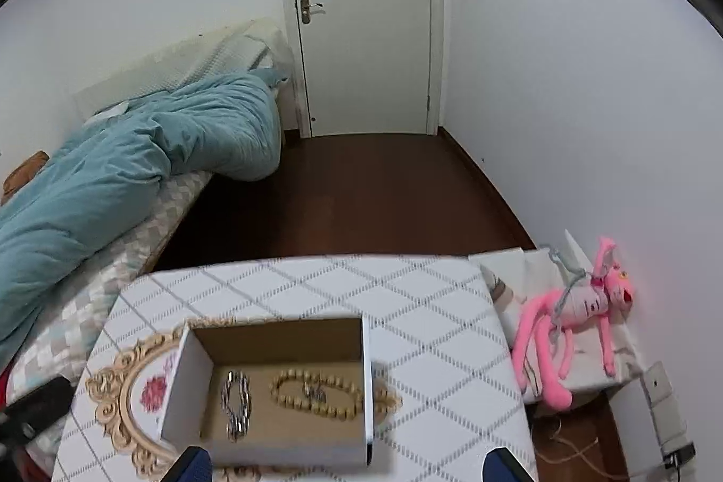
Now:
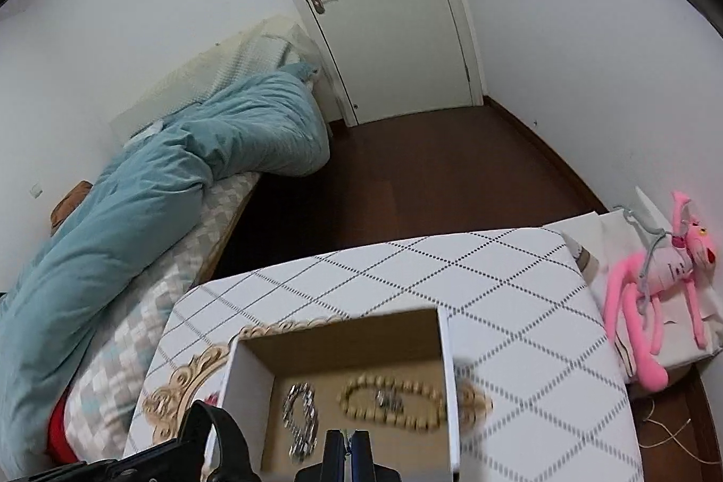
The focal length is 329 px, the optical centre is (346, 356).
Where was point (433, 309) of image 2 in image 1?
[358, 318]
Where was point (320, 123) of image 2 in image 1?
[276, 131]
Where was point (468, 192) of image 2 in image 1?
[405, 217]
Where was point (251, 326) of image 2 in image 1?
[195, 319]
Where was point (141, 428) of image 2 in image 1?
[83, 405]
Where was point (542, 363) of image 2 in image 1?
[448, 371]
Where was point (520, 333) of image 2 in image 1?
[431, 345]
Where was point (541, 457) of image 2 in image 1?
[443, 446]
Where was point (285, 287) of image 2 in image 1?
[229, 286]
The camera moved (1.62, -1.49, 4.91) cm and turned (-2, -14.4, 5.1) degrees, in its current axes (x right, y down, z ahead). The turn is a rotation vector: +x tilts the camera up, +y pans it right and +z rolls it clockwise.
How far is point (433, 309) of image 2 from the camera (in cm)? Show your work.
In image 1: (358, 318)
Lens distortion: small
With the camera's turn undone = (358, 318) rotated by (2, 14.4, -5.1) degrees = (439, 300)
Shift in y = 300 - 309 = -9 px, too small to triangulate
Estimated depth ≈ 23.6 cm
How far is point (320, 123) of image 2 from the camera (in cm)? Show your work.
In image 1: (276, 131)
Lens distortion: too large to triangulate
Estimated depth ≈ 115.0 cm
